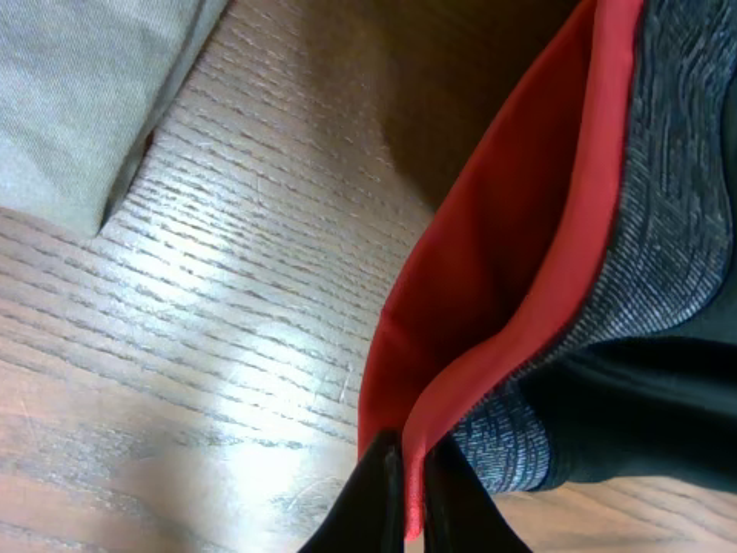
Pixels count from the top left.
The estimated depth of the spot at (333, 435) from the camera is 7.8 in.
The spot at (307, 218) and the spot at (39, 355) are 3.9 in apart.
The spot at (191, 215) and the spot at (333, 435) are 3.9 in apart.
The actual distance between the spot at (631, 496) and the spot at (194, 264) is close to 9.0 in.
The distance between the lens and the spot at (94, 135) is 4.6 in.
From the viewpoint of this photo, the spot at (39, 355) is 6.7 in away.
